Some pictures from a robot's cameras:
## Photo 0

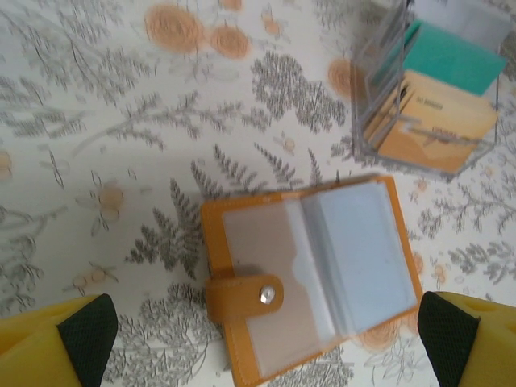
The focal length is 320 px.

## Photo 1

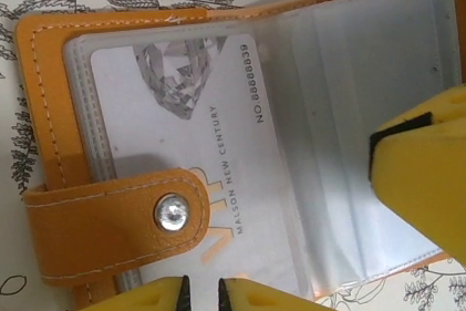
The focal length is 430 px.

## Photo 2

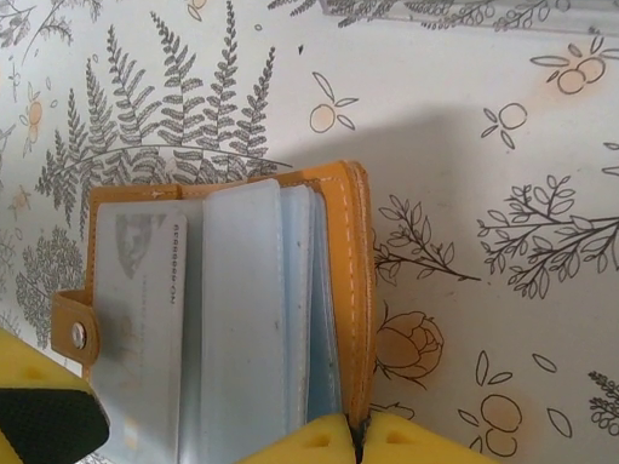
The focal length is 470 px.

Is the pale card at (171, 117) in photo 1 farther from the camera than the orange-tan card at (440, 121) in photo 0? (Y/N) N.
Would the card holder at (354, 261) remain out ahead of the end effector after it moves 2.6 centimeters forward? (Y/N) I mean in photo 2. N.
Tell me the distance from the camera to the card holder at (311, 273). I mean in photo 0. Approximately 20.1 centimeters.
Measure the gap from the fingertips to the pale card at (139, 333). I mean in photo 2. Approximately 7.9 centimeters.
